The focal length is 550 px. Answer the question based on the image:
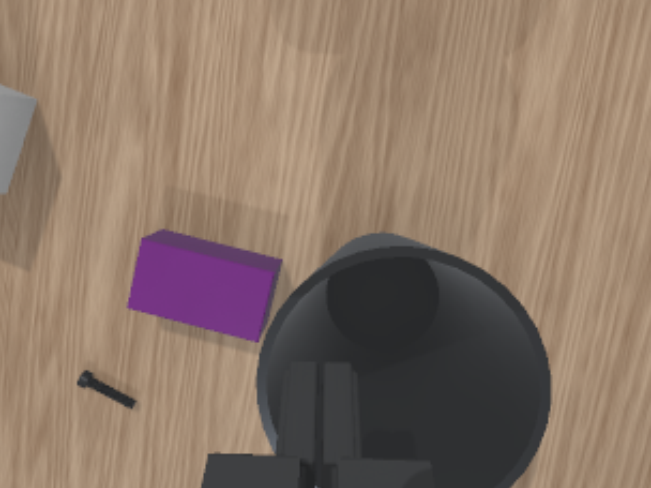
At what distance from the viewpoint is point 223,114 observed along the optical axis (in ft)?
0.805

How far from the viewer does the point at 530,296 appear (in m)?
0.254

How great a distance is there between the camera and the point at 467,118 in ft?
0.790

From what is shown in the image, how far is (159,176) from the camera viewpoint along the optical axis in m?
0.252

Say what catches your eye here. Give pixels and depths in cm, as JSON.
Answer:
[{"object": "block", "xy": [204, 283], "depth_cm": 23.2}, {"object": "bolt", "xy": [103, 390], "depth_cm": 26.7}, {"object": "cup", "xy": [418, 364], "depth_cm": 23.8}]

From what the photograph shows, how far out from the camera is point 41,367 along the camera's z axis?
10.71 inches

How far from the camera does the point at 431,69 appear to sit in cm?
23.8

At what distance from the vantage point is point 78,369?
271mm

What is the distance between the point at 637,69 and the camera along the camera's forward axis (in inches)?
9.20
